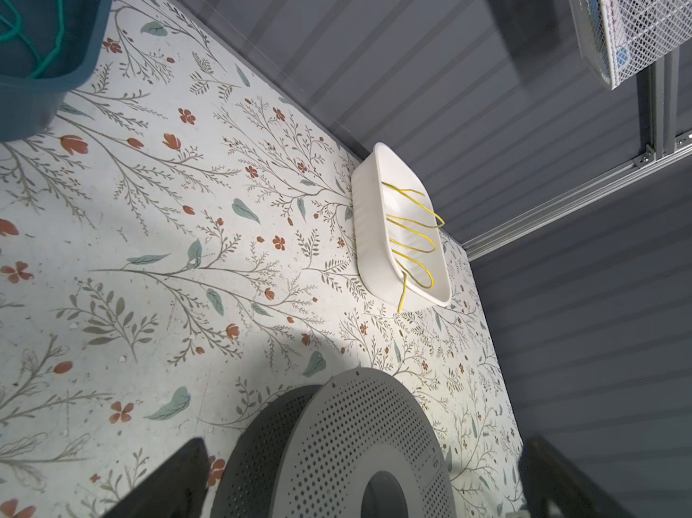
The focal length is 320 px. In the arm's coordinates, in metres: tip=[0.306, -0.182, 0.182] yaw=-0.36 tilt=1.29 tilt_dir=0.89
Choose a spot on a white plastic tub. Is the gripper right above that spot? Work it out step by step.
White plastic tub: pixel (378, 201)
Spot straight below the gripper: (143, 503)
Gap right in the image ≈ 0.139 m
Gap up in the image ≈ 0.317 m
Image right, in the arm's axes = (cos(yaw), sin(yaw)) = (cos(-0.36), sin(-0.36)) = (0.936, -0.352)
Image up, in the arm's axes = (-sin(yaw), cos(yaw)) = (0.352, 0.936)
Move = gap right × image right + gap up × image up = 0.139 × (0.936, -0.352) + 0.317 × (0.352, 0.936) = (0.242, 0.248) m
Target = tip + move = (0.306, -0.182) + (0.242, 0.248) = (0.548, 0.066) m
Length of the move = √(0.242² + 0.248²) = 0.347 m
Lined up (within 0.02 m)? 0.347 ≥ 0.02, so no
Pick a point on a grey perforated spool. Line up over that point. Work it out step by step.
Grey perforated spool: pixel (362, 432)
Spot straight below the gripper: (143, 503)
Gap right in the image ≈ 0.111 m
Gap up in the image ≈ 0.044 m
Image right, in the arm's axes = (cos(yaw), sin(yaw)) = (cos(-0.36), sin(-0.36)) = (0.936, -0.352)
Image up, in the arm's axes = (-sin(yaw), cos(yaw)) = (0.352, 0.936)
Move = gap right × image right + gap up × image up = 0.111 × (0.936, -0.352) + 0.044 × (0.352, 0.936) = (0.119, 0.002) m
Target = tip + move = (0.306, -0.182) + (0.119, 0.002) = (0.425, -0.180) m
Length of the move = √(0.119² + 0.002²) = 0.119 m
Lined up already (within 0.02 m)? 0.119 ≥ 0.02, so no
